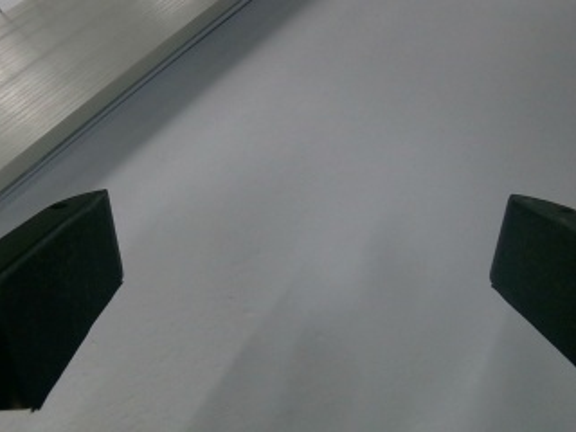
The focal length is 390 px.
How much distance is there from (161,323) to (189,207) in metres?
0.06

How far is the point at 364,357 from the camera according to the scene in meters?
0.14

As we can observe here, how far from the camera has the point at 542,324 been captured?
8.0cm

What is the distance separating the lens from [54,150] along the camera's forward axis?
0.21 meters

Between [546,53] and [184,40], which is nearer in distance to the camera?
[546,53]

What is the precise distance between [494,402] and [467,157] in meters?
0.10

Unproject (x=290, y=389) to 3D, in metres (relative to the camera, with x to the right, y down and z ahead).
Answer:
(0.001, 0.060, 0.134)

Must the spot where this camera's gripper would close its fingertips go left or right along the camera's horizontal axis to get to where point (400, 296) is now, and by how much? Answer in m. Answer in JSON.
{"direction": "right", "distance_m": 0.035}

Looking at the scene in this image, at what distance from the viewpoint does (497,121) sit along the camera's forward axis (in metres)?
0.19

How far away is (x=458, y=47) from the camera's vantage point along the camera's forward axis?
0.23 meters

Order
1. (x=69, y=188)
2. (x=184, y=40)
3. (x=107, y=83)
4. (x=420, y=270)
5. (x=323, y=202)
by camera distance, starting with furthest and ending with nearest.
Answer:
(x=184, y=40), (x=107, y=83), (x=69, y=188), (x=323, y=202), (x=420, y=270)

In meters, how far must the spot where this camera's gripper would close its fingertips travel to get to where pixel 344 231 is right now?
0.06

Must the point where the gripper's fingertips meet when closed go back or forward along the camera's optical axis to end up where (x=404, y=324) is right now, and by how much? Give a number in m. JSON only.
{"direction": "forward", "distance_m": 0.030}

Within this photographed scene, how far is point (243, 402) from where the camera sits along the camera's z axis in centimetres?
13.3

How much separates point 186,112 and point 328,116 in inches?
3.18

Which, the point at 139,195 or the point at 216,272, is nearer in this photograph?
the point at 216,272

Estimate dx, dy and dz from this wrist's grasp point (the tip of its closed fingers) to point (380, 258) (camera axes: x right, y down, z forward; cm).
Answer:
(3.0, 1.5, 4.6)

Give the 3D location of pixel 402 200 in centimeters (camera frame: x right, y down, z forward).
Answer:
(5.0, -0.7, 17.3)

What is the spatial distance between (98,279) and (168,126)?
150 millimetres

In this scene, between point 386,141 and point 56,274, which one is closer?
point 56,274

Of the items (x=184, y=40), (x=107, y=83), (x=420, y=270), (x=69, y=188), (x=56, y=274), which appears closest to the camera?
(x=56, y=274)

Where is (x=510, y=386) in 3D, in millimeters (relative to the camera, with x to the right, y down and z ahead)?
(72, 55, 127)

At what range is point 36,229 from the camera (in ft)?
0.24

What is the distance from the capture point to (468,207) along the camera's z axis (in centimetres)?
16.7

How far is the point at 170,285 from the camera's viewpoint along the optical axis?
0.16 m

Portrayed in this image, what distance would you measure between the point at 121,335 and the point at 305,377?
0.240 ft

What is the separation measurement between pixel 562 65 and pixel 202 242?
210mm
